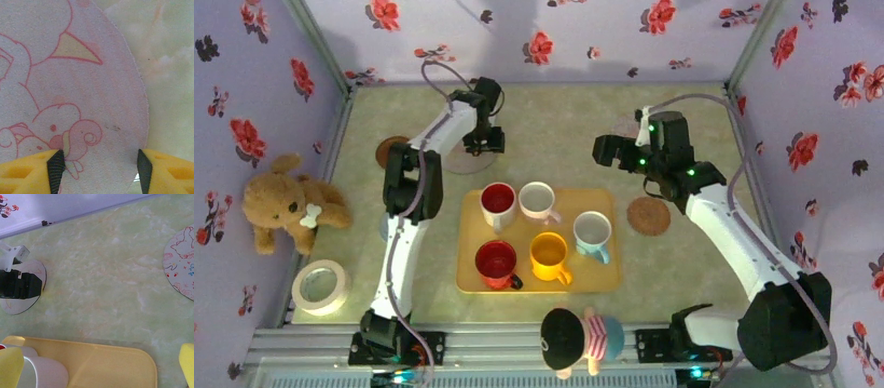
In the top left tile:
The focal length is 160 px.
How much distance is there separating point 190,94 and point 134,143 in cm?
4.2

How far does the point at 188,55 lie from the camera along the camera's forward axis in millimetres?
82

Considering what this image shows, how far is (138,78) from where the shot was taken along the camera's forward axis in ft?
0.276

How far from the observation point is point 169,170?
0.069 metres

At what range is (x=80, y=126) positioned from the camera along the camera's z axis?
89 millimetres

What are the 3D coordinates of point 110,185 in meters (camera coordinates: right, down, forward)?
(0.008, 0.055, 0.098)

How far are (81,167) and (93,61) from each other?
0.203 ft

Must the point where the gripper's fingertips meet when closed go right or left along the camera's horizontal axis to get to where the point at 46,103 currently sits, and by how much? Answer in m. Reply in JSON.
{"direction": "left", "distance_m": 0.028}

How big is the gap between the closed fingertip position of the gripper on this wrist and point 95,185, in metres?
0.025

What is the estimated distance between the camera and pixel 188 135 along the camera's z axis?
0.091 meters

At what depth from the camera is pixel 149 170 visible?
0.239 feet

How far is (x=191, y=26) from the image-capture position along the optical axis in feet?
0.259

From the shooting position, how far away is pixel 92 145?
9.1 cm

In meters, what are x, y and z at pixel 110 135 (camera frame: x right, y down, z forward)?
(0.008, 0.022, 0.090)

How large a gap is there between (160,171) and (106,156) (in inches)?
1.38

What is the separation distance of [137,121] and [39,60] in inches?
2.43

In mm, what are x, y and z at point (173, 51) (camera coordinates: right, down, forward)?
(40, -24, 81)

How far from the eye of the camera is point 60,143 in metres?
0.091

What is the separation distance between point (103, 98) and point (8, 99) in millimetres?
50

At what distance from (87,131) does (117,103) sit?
0.023 metres

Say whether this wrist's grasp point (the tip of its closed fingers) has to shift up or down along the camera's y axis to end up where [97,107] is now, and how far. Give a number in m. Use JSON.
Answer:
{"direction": "up", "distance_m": 0.024}

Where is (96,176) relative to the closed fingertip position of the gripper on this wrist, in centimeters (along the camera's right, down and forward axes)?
(-0.2, 1.8, 0.0)
